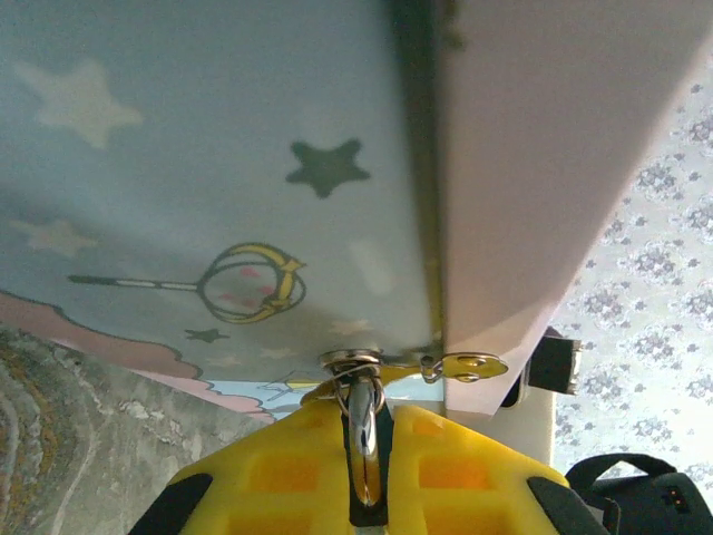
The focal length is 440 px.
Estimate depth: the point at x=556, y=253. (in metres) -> 0.061 metres
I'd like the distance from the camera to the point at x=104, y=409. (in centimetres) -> 10.3 centimetres
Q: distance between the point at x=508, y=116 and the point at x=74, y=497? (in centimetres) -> 11.2 centimetres
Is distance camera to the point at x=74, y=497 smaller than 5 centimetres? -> nope
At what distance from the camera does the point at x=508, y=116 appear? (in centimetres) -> 4.1 centimetres
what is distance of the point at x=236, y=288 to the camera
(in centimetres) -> 6.7 centimetres
